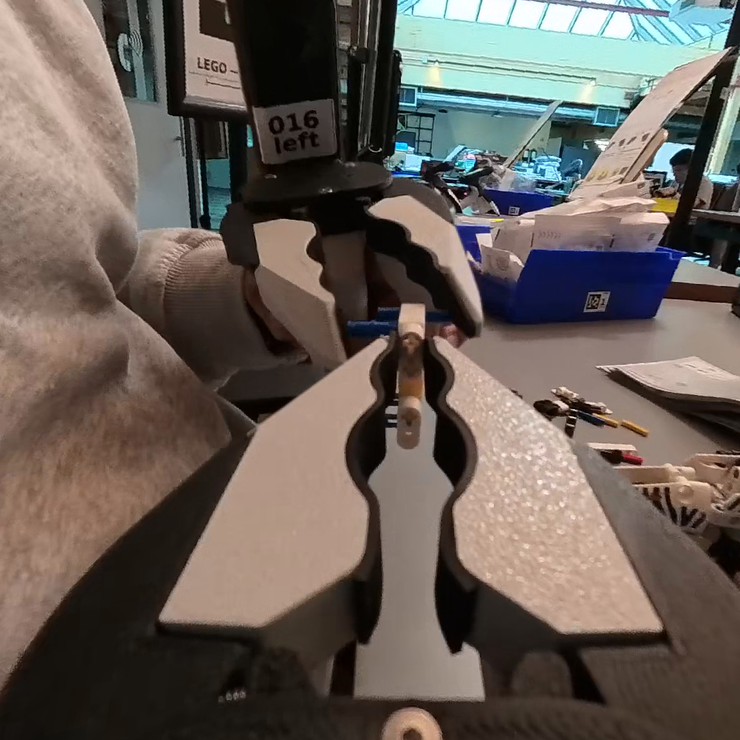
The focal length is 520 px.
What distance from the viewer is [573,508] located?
7.7 centimetres

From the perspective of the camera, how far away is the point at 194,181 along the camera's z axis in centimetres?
315.7

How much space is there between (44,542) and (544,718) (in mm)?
165

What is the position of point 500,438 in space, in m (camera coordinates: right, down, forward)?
(0.025, 0.013, 0.092)

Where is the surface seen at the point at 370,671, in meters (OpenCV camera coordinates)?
(0.002, 0.118, 0.200)

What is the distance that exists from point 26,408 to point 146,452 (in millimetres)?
54

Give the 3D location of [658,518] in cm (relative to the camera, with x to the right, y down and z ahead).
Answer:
(4.5, 2.3, 7.5)

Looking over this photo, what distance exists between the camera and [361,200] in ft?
0.78

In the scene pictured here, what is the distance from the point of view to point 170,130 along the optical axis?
4606 millimetres

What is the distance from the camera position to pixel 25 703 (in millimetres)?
59

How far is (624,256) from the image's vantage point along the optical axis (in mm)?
692

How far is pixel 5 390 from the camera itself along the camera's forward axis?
6.65 inches

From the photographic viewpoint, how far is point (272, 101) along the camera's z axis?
0.25 metres

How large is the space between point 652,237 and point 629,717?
2.683ft

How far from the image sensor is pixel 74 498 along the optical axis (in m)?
0.18
